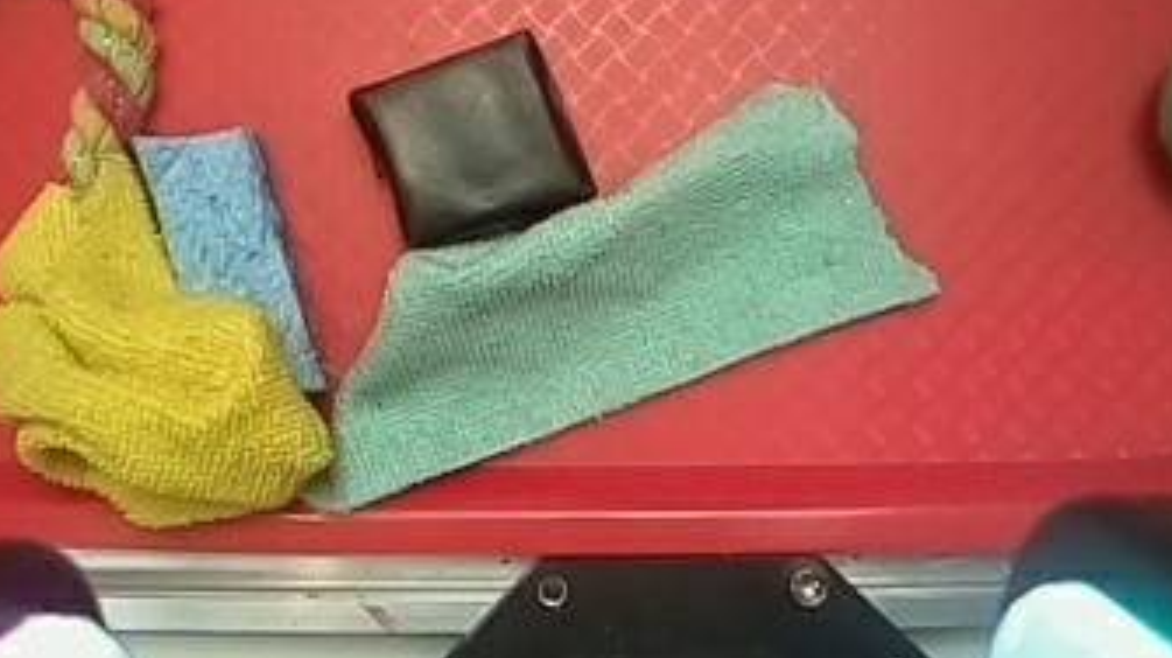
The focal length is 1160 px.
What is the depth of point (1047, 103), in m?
0.30
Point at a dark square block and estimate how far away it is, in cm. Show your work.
Position in the image: (467, 131)
Edges: (388, 181), (560, 111)
Size in the image = √((560 - 388)² + (181 - 111)²) = 186 px
True size ≈ 4.6 cm
Depth = focal length × true size / size in the image = 1160 × 4.6 / 186 = 28.7 cm
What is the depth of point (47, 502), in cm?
29.0
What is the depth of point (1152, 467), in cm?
28.8
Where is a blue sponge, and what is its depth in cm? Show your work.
Position in the image: (236, 236)
Edges: (181, 281), (287, 246)
Size in the image = √((287 - 181)² + (281 - 246)²) = 112 px
True size ≈ 2.8 cm
Depth = focal length × true size / size in the image = 1160 × 2.8 / 112 = 29.0 cm
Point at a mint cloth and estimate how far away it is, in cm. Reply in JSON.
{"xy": [631, 295], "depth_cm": 29.1}
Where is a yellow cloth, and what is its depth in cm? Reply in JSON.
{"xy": [141, 362], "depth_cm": 27.4}
